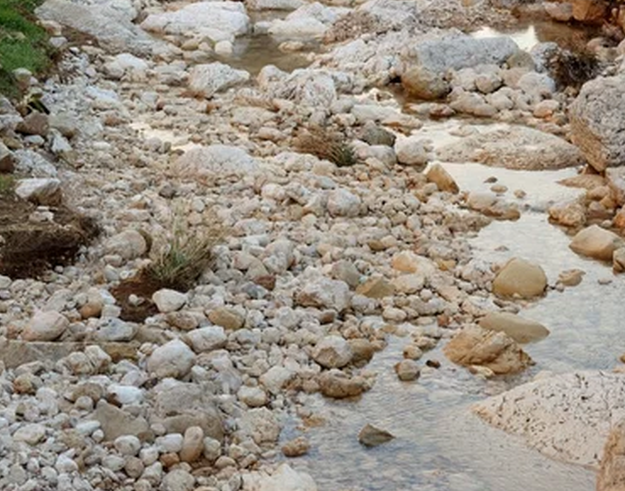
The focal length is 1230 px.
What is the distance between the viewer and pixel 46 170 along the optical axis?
34.3ft

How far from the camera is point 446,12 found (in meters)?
19.4

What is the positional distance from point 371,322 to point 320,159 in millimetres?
3640

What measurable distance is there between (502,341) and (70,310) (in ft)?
9.21

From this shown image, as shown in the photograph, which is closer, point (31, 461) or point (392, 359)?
point (31, 461)

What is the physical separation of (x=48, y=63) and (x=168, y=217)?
4.88m

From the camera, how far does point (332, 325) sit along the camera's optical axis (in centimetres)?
835

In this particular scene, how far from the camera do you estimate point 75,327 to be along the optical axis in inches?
304

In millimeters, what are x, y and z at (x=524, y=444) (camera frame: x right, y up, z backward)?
(1192, -1121, -6926)

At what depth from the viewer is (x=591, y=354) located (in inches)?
323

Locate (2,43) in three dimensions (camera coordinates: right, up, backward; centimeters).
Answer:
(-343, 224, -1370)

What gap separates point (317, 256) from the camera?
9.54 m

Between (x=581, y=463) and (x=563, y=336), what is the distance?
6.14 feet

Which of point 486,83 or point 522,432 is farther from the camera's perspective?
point 486,83

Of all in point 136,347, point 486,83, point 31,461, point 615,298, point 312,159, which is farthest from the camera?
point 486,83

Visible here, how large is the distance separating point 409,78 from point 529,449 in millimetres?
8775

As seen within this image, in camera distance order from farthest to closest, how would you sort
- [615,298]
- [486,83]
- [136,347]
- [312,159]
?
[486,83], [312,159], [615,298], [136,347]

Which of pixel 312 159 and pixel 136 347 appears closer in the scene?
pixel 136 347

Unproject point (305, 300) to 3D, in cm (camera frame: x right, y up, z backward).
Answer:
(-5, -38, -859)

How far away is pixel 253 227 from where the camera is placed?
9.84 meters

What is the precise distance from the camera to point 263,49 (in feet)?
57.1

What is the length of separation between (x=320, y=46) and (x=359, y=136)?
5.25 meters

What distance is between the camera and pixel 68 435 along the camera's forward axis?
21.4 feet
